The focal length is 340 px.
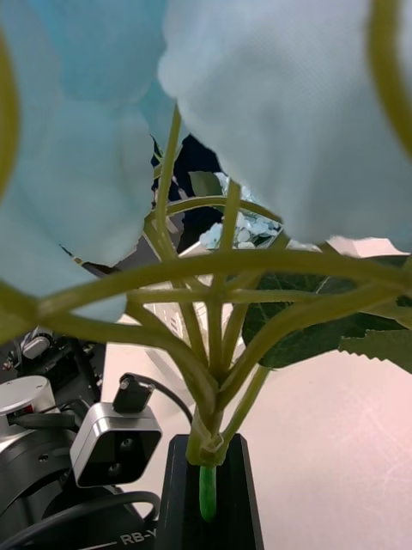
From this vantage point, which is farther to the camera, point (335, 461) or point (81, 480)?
point (335, 461)

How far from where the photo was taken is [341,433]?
1.302 feet

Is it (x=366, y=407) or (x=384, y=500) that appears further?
(x=366, y=407)

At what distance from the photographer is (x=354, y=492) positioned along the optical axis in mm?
347

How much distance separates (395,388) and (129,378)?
33.9cm

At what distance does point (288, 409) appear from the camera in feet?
1.505

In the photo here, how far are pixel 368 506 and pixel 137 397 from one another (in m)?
0.282

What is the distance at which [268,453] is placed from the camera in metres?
0.428

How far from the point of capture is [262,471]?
1.365 feet

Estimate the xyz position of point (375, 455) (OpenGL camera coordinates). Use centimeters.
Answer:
(18.8, -19.4, -36.0)

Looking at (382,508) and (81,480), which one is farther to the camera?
(382,508)

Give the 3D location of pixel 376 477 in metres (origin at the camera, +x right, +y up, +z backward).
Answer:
(0.181, -0.209, -0.346)

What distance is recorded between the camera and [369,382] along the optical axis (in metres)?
0.424

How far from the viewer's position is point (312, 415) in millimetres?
433

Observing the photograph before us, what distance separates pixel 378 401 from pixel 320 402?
7.0cm

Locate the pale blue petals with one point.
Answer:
(283, 111)

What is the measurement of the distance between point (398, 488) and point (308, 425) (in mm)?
115

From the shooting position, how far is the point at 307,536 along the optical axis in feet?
1.120
